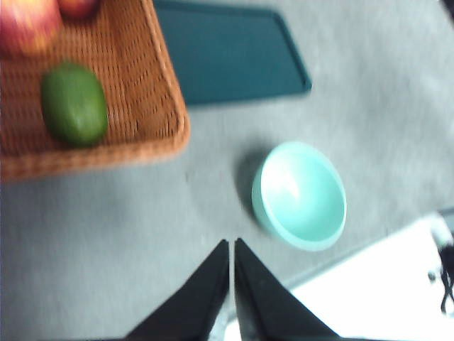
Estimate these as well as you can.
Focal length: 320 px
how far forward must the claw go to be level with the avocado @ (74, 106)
16.1 cm
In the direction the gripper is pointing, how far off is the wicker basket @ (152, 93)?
23.1 cm
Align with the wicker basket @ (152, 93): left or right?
left
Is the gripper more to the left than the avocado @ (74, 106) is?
no
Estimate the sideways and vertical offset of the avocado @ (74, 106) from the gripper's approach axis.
12.9 cm left and 2.8 cm up
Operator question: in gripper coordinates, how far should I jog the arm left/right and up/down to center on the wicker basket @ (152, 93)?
8.2 cm left and 3.0 cm up
